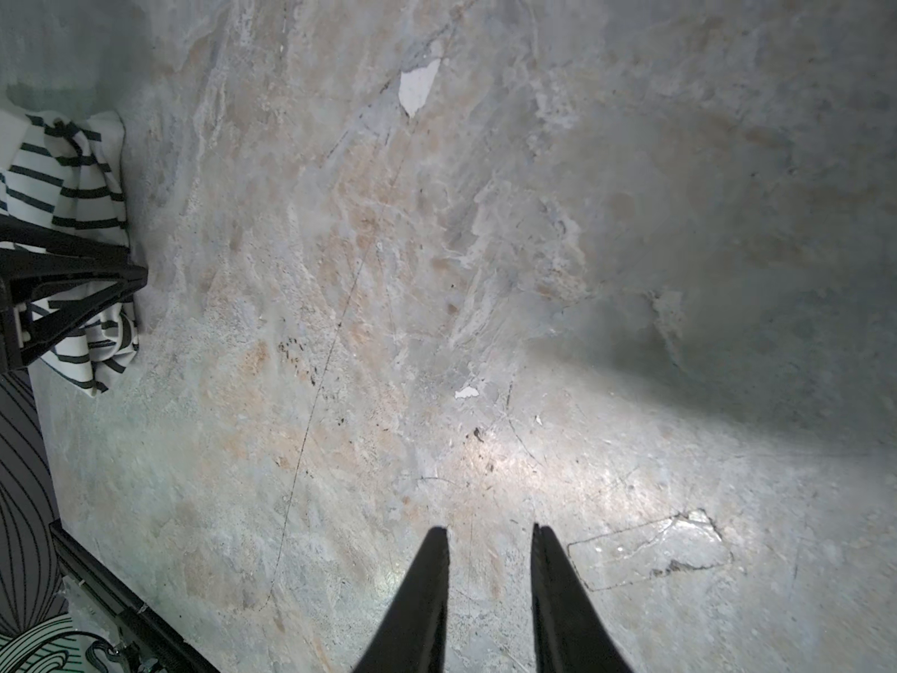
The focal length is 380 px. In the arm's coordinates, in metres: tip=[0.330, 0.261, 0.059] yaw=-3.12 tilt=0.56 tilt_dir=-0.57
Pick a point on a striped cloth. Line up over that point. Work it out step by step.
Striped cloth: pixel (59, 188)
Going straight down, the gripper lands at: (546, 457)
Offset right in the image ≈ -0.326 m
Offset up in the image ≈ 0.113 m
Image right, in the arm's axes = (cos(yaw), sin(yaw)) = (cos(-3.12), sin(-3.12)) = (-1.000, -0.022)
Image up, in the arm's axes = (-sin(yaw), cos(yaw)) = (0.022, -1.000)
Move = offset right × image right + offset up × image up = -0.326 × (-1.000, -0.022) + 0.113 × (0.022, -1.000) = (0.328, -0.106) m
Target = tip + move = (0.330, 0.261) + (0.328, -0.106) = (0.658, 0.155) m
Length of the move = √(0.328² + (-0.106)²) = 0.345 m
Lined up before the move (within 0.02 m)? 0.345 ≥ 0.02, so no
